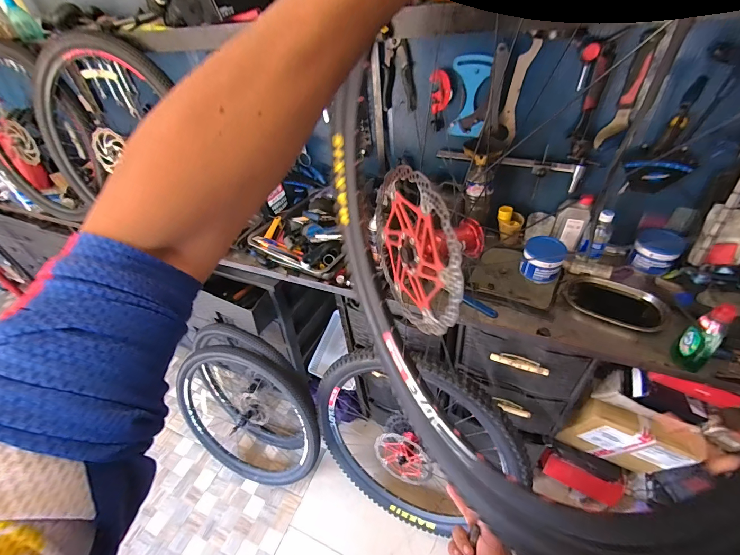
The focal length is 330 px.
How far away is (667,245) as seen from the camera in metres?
0.888

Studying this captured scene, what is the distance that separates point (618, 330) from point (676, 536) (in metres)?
0.698

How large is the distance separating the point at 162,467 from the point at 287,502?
632 mm

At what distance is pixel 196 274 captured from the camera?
0.218 m

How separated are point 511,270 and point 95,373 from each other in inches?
38.07

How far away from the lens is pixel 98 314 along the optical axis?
0.525ft

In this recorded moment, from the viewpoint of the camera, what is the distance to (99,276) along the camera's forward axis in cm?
16.6

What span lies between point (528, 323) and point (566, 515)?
1.811 feet

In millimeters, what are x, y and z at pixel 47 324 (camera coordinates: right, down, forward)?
(-143, 21, 149)

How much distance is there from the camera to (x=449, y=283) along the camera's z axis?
33.8 centimetres

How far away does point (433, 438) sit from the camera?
0.540 meters

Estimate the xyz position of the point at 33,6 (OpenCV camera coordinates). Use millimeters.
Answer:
(-1282, -1032, 1276)

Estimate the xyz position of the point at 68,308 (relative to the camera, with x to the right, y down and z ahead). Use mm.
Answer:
(-140, 14, 155)

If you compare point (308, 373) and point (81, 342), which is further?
point (308, 373)

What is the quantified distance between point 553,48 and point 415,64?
1.077 ft

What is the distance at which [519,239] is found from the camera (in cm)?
103.9

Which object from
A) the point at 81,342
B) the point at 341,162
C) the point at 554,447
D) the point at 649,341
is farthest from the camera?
the point at 554,447

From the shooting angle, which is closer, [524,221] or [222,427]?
[524,221]

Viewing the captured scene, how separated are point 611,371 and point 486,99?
2.639ft

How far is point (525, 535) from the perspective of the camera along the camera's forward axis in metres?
0.369

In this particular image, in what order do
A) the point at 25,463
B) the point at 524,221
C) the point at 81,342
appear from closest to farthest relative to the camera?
the point at 25,463 < the point at 81,342 < the point at 524,221

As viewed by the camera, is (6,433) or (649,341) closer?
(6,433)

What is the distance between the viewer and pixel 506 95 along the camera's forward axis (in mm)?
860
